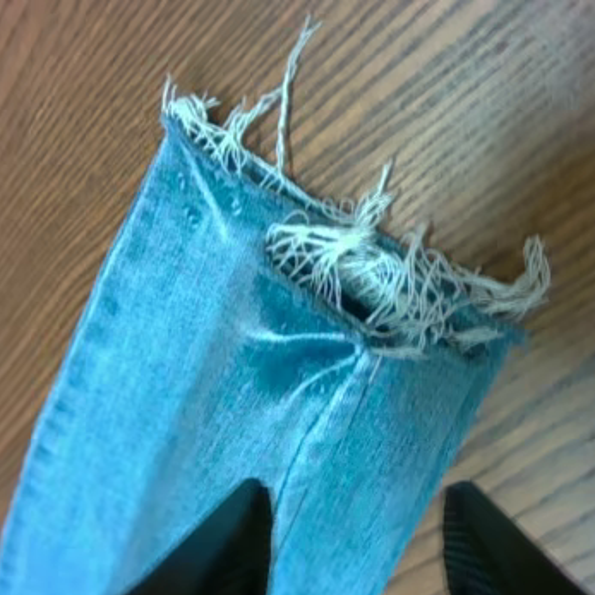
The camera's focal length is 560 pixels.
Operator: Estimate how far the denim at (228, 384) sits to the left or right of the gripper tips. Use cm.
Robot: left: 4.5
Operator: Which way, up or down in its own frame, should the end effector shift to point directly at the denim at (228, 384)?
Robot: down
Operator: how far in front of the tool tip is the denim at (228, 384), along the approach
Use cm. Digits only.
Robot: 9.6
